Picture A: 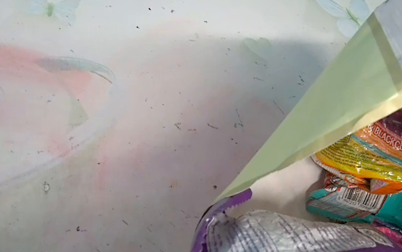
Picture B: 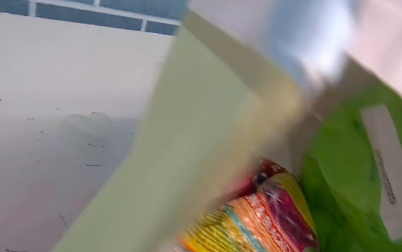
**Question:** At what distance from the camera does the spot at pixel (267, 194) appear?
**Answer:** Approximately 17.0cm.

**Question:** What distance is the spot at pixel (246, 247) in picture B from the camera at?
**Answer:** Close to 15.9cm.

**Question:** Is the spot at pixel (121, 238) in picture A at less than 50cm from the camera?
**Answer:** yes

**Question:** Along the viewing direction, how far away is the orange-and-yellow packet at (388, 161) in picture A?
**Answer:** The orange-and-yellow packet at (388, 161) in picture A sits about 20.9cm away.

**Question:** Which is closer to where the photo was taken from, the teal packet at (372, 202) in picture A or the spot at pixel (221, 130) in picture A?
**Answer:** The teal packet at (372, 202) in picture A is closer to the camera.

